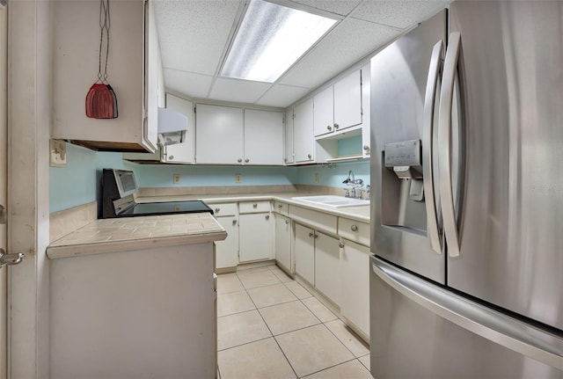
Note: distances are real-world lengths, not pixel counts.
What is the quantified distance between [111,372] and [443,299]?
1.24 meters

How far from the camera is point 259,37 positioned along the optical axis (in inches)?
67.7

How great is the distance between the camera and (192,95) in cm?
284

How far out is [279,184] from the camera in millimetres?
3660

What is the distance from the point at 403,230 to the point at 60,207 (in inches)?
53.8

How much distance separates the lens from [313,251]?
7.11 ft

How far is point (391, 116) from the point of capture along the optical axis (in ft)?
3.31

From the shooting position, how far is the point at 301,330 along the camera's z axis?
1.76m

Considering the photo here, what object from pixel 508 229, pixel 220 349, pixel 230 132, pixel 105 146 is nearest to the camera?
pixel 508 229

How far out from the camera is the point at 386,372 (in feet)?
3.48

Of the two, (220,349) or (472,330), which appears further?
(220,349)

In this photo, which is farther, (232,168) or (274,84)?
(232,168)

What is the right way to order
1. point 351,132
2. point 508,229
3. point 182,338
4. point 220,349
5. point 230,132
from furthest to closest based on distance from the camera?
point 230,132
point 351,132
point 220,349
point 182,338
point 508,229

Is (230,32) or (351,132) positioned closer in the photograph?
(230,32)

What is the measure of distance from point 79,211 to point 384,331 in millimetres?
1501

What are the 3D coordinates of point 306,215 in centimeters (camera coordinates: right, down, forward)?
(23, 23, 223)

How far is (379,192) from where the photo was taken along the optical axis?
3.54ft

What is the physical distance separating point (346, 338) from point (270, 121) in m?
2.62

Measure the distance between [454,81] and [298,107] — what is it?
242 cm

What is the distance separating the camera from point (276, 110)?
3.36 m

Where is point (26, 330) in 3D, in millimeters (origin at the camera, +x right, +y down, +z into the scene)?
(-824, 456, 786)

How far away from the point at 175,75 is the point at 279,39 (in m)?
1.14

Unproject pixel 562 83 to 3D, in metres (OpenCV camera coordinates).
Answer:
(0.63, -0.24, 0.54)
